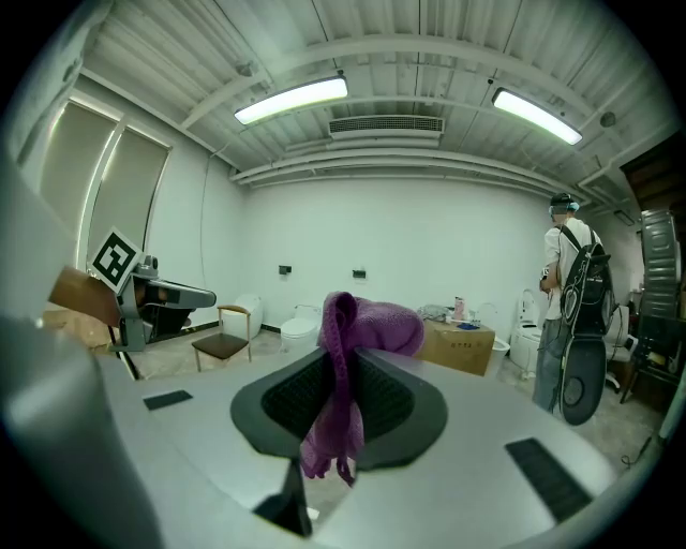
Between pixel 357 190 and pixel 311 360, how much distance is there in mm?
2439

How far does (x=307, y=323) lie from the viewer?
5.925ft

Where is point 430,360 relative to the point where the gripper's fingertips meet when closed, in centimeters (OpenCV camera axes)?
(77.8, 74.1, 114.4)

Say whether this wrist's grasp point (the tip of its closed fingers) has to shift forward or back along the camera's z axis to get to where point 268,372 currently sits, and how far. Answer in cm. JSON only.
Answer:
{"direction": "back", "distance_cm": 4.1}

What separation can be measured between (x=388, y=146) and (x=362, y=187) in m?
0.67

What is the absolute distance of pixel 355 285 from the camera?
7.139ft

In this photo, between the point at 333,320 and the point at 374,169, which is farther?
the point at 374,169

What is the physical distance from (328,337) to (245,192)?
134.05 inches

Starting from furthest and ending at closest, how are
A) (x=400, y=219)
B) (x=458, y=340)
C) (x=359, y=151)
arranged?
(x=400, y=219)
(x=359, y=151)
(x=458, y=340)

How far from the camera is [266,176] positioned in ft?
7.25

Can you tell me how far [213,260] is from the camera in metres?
2.15

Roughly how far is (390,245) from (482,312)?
1.47 meters

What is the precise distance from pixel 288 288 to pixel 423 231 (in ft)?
6.85

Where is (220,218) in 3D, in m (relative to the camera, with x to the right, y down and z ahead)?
(-1.980, -0.864, 2.168)

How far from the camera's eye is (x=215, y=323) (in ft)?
7.12

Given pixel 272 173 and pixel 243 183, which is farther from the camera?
pixel 243 183

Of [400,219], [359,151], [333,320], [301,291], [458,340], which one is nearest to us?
[333,320]

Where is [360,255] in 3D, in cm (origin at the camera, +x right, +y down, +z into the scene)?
(22.3, -22.0, 215.9)

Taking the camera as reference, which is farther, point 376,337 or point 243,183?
point 243,183

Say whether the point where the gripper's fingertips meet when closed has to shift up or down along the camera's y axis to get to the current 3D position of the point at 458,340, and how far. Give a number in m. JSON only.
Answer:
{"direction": "down", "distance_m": 0.521}

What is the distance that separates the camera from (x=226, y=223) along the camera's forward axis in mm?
2294

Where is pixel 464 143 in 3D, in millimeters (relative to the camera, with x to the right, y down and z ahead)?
(1641, -1757, 1555)

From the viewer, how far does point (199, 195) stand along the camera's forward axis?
1.77 m

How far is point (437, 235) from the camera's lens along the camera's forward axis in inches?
76.02

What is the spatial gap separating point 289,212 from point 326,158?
1.00 metres

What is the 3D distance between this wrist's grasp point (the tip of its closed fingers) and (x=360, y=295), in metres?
2.08

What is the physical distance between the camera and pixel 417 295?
6.516 ft
